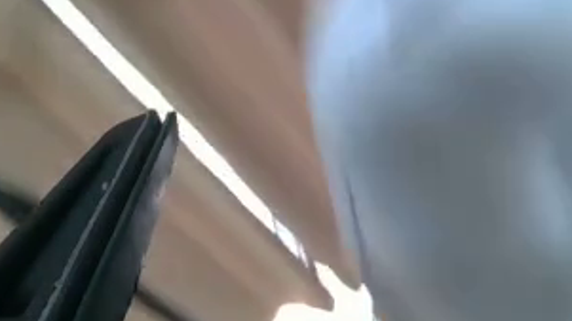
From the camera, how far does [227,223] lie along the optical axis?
40.54 inches

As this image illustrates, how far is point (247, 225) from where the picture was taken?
3.429 feet

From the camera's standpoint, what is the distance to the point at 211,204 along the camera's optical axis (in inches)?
39.26

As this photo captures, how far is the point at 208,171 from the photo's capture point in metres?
0.96

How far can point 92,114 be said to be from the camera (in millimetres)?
848

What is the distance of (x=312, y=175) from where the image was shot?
1046 mm

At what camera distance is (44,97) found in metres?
0.82

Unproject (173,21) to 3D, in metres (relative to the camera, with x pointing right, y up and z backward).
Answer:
(-0.142, 0.179, -0.812)

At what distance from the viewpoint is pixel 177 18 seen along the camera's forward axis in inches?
31.85

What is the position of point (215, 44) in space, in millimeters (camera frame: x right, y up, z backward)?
(-93, 158, -848)

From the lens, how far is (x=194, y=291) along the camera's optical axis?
110.6cm
